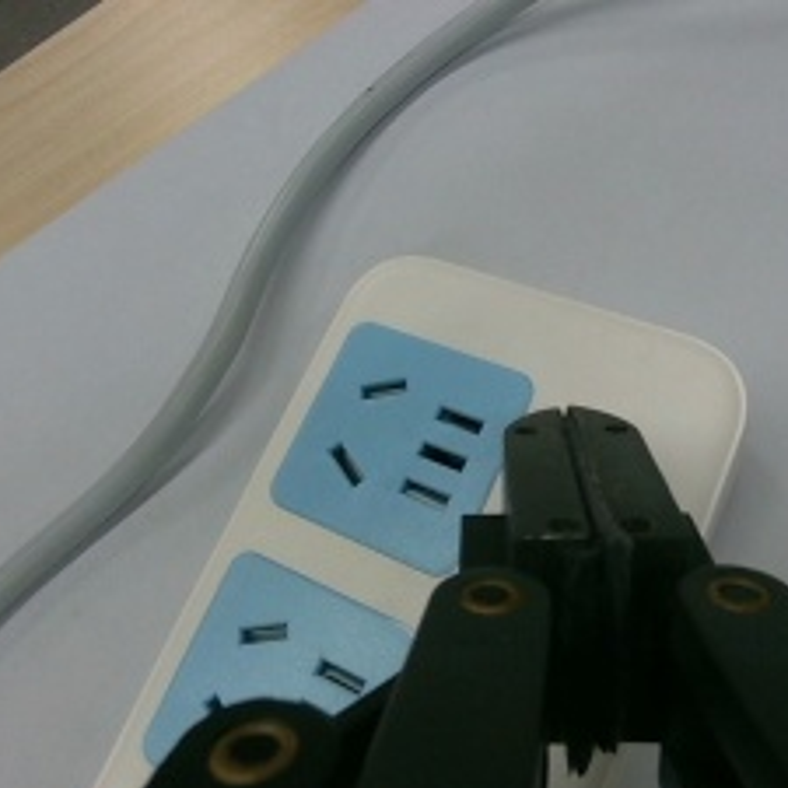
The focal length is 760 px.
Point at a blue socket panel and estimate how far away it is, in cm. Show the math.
Location: (401, 450)
Edges: (355, 542), (443, 347)
Apparent size = √((443 − 355)² + (542 − 347)²) = 214 px
Actual size ≈ 3.4 cm
Distance from the camera = focal length × actual size ÷ apparent size = 760 × 3.4 ÷ 214 = 12.1 cm
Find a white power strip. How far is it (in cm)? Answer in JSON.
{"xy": [674, 376], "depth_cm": 11.6}
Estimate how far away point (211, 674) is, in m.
0.12
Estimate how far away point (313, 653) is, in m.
0.11
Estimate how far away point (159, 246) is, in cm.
18.6
